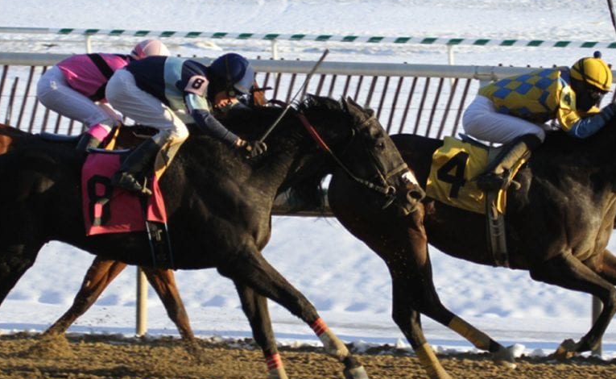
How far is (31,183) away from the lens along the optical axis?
12.5 metres

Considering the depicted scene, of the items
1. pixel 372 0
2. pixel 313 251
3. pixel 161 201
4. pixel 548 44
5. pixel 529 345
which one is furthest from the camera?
pixel 372 0

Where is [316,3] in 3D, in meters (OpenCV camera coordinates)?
(0.15, -3.43, 50.41)

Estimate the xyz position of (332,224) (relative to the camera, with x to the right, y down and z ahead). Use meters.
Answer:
(0.19, 0.27, 21.35)

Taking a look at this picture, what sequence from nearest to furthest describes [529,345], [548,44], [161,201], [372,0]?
[161,201], [529,345], [548,44], [372,0]

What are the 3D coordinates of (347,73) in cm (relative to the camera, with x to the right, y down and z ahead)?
(31, -90, 2122)

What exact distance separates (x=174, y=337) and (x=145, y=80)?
3622 millimetres

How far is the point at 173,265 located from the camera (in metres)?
12.8

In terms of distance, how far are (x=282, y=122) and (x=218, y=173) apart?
56 centimetres

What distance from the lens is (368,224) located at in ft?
47.1

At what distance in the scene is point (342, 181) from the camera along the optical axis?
14434 mm

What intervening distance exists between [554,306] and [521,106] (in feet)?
14.8

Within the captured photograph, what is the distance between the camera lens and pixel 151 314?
18.6 m

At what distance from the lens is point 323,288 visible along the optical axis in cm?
1965

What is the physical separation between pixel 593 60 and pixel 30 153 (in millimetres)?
3521

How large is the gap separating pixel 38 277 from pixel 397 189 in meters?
7.41

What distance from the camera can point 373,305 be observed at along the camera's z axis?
62.4ft

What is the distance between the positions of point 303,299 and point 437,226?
2281mm

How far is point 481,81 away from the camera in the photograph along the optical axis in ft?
69.2

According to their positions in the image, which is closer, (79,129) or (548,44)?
(79,129)

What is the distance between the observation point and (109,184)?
493 inches

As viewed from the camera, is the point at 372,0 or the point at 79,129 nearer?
the point at 79,129
